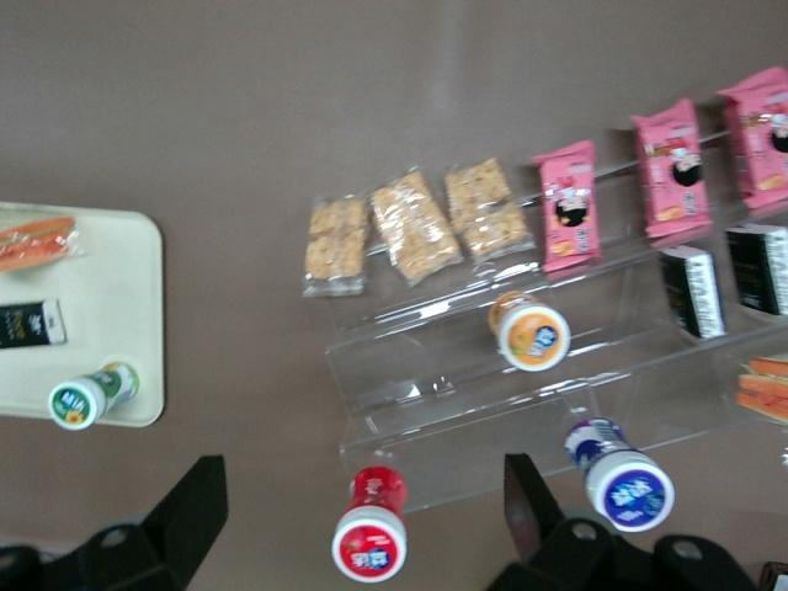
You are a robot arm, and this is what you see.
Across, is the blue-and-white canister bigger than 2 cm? Yes.
